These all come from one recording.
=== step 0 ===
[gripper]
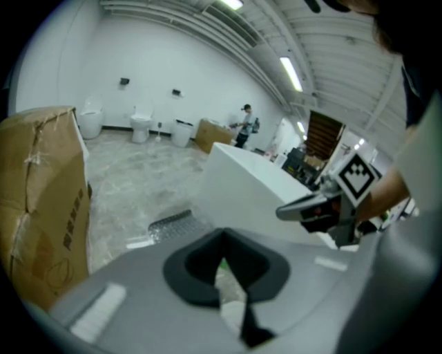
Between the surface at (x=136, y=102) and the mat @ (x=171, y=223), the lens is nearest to the mat @ (x=171, y=223).
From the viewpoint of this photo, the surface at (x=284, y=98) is 2.98 m away.
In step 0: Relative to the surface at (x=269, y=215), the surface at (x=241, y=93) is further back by 2.21 m.
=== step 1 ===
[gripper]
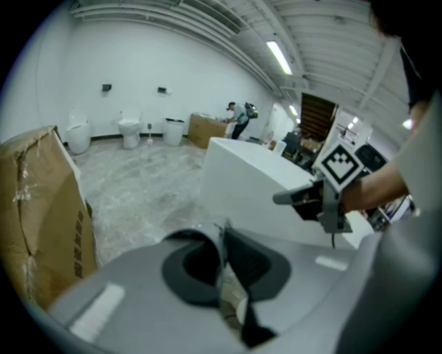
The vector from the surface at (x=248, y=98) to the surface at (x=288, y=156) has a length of 2.43 m.
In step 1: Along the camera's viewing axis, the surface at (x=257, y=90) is 3.08 m out.
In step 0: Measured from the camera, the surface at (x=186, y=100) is 2.07 m away.
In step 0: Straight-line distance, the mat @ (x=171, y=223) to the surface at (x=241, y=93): 3.59 m.
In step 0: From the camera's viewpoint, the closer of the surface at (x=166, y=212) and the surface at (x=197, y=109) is the surface at (x=166, y=212).
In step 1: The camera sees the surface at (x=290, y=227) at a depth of 0.37 m.
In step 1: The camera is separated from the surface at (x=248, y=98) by 3.09 m.
